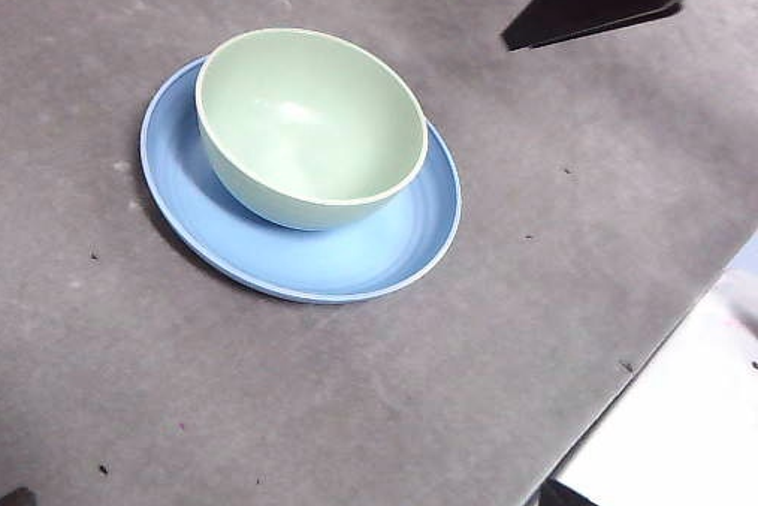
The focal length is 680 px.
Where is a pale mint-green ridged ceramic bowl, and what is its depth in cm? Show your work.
Position in the image: (311, 126)
Edge pixels: (236, 36), (374, 208)
Size in pixels = sqrt((374 - 236)**2 + (208 - 36)**2) = 221 px
Physical size ~ 13.3 cm
Distance = focal length * physical size / size in pixels = 680 * 13.3 / 221 = 40.9 cm
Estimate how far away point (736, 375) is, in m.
0.44
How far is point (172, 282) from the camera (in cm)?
38.0
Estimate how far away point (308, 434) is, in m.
0.35
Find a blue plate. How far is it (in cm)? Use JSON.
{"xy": [367, 258], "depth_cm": 41.6}
